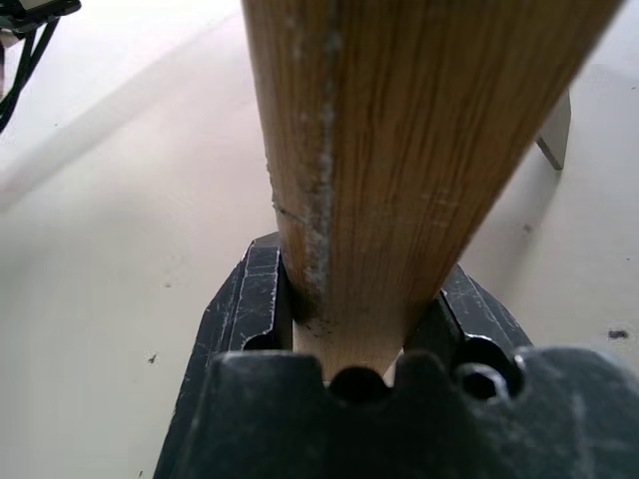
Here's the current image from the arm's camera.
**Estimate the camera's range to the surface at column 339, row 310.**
Judging by eye, the surface at column 339, row 310 is 0.073 metres from the camera.

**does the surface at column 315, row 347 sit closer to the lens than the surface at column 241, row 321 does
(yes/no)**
No.

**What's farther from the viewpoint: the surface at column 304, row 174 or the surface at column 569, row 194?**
From the camera's viewpoint, the farther of the surface at column 304, row 174 and the surface at column 569, row 194 is the surface at column 569, row 194.

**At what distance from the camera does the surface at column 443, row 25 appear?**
In camera coordinates, the surface at column 443, row 25 has a depth of 0.042 metres.

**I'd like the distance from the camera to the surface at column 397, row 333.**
The camera is separated from the surface at column 397, row 333 by 0.080 metres.

